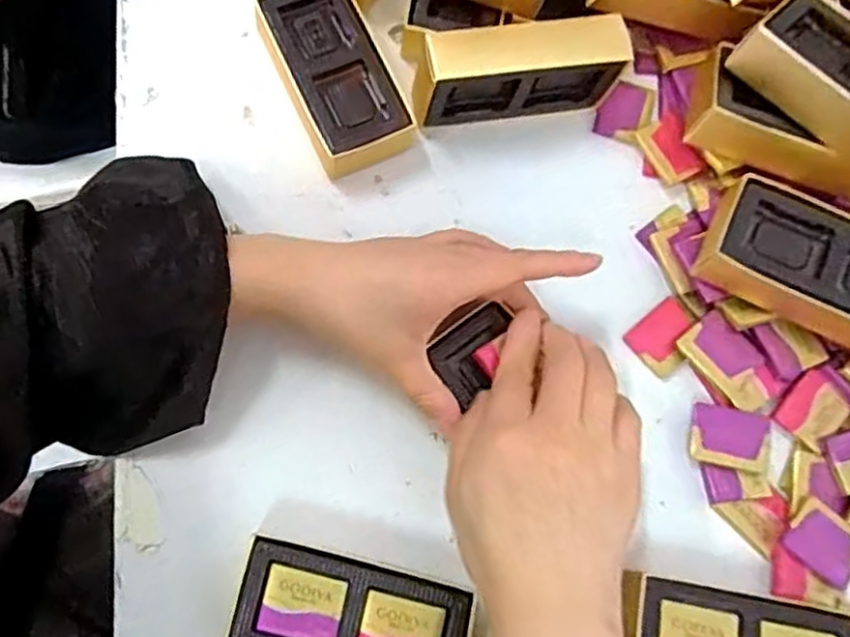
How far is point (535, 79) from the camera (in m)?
0.407
